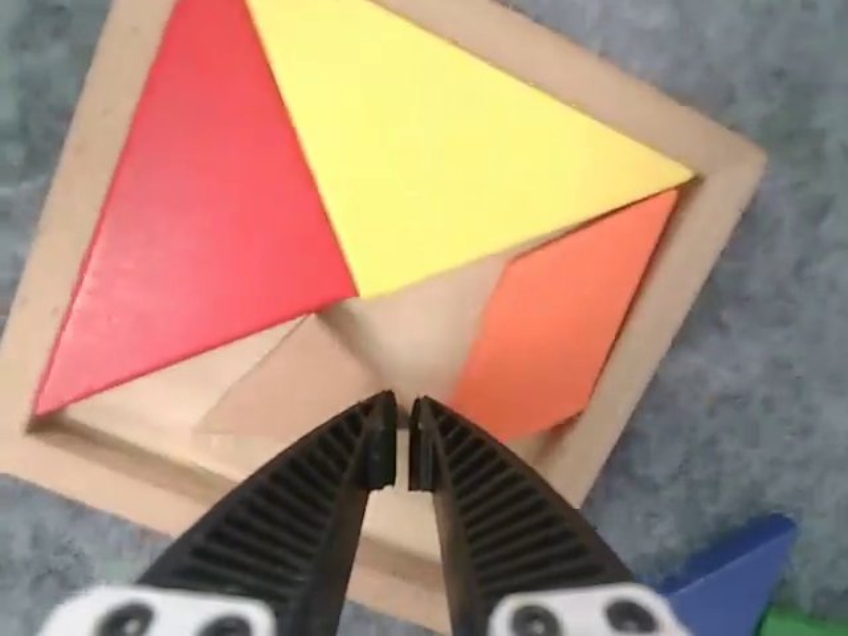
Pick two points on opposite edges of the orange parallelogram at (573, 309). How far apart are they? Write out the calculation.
Physical size ≈ 2.6 cm
Edge pixels: (501, 275), (619, 330)
Apparent size = √((619 − 501)² + (330 − 275)²) = 130 px
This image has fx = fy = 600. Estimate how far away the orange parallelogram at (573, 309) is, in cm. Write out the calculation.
Depth = focal length × physical size / apparent size = 600 × 2.6 / 130 = 12.0 cm
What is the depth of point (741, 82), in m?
0.120
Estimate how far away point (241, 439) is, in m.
0.126
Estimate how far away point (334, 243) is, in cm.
11.3
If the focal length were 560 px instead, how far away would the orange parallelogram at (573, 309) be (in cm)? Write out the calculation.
Depth = focal length × physical size / apparent size = 560 × 2.6 / 130 = 11.2 cm
